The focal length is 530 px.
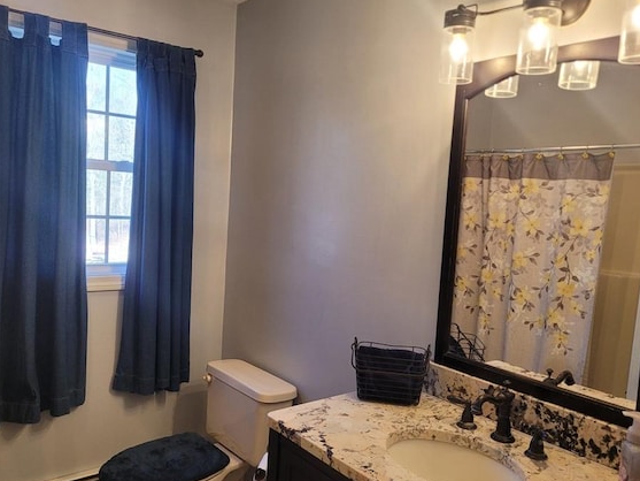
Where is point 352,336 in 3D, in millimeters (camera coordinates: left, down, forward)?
(-123, 366, 2016)

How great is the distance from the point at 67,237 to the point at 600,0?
2012 mm

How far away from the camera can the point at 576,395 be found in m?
1.37

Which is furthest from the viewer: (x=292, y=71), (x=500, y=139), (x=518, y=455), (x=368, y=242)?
(x=292, y=71)

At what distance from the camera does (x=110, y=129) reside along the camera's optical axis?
2415mm

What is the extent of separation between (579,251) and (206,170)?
1808 millimetres

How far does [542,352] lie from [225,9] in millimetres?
2151

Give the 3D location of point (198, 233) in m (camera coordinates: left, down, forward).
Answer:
(0.61, -0.04, 2.65)

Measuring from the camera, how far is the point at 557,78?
1.43m

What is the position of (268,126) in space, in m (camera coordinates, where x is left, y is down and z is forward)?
(0.24, -0.53, 2.45)

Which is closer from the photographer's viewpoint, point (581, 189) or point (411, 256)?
point (581, 189)

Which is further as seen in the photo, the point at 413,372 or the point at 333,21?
the point at 333,21

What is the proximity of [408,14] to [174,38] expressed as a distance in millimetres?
1210

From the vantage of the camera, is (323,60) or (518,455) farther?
(323,60)

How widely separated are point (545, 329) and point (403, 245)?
545mm

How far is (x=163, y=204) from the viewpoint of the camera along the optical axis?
7.95 feet

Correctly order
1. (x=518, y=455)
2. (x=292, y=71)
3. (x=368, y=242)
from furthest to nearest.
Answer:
(x=292, y=71) > (x=368, y=242) > (x=518, y=455)

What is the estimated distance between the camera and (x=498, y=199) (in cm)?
158

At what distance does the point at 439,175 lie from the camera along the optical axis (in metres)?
1.72

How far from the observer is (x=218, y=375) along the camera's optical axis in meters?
2.35

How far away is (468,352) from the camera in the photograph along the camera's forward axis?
1.64 metres

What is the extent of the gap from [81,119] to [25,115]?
0.20 m

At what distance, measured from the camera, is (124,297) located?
239cm
